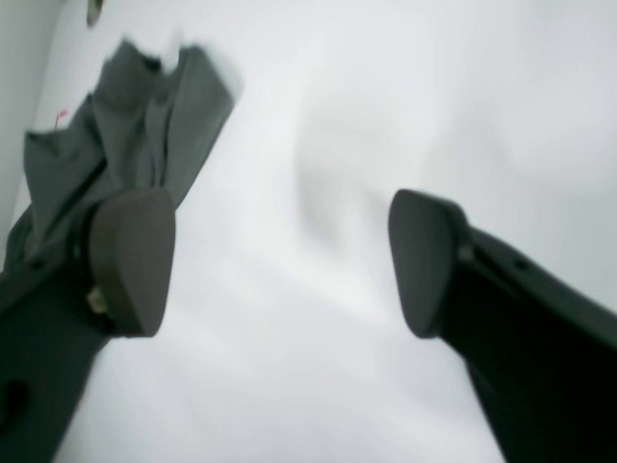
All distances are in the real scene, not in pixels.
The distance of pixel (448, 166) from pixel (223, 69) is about 20.0 cm.
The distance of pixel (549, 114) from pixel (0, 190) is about 78.1 cm.
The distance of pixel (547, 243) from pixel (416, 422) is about 9.1 cm.
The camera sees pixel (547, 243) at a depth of 14.0 cm.
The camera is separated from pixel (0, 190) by 58.3 cm.
